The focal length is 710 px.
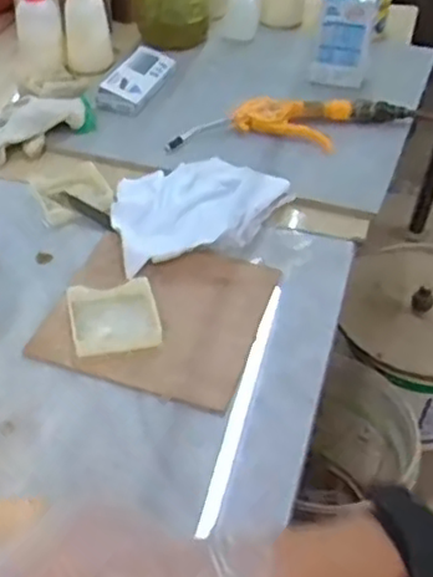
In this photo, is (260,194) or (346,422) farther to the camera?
(346,422)

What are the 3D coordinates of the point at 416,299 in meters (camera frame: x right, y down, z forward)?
(0.341, 0.020, 1.300)

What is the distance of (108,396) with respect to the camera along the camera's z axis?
22.25 inches

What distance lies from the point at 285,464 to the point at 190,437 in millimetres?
73

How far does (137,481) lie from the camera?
0.51 meters

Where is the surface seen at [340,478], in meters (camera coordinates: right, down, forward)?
(0.238, 0.372, 1.428)

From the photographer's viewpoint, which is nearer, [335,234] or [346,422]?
[335,234]

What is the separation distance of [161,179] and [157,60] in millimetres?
275

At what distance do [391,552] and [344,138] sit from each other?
62.2cm

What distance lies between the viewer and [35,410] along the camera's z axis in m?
0.55

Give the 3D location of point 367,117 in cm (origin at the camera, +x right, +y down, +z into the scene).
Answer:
(17.6, -20.3, 89.4)

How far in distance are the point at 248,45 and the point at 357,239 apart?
0.47m

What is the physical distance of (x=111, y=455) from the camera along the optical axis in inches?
20.73

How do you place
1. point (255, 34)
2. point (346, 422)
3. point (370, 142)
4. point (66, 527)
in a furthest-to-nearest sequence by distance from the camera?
point (346, 422) > point (255, 34) > point (370, 142) > point (66, 527)

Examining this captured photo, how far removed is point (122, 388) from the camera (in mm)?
570

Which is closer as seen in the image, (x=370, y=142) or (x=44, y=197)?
(x=44, y=197)

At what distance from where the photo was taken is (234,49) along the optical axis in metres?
1.10

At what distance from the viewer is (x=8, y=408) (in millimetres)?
550

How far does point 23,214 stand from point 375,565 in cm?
54.4

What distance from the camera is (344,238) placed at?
0.75 meters

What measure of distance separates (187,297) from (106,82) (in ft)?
1.26

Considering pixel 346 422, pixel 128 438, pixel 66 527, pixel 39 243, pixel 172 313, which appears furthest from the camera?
pixel 346 422

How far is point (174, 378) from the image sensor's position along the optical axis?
0.59 meters
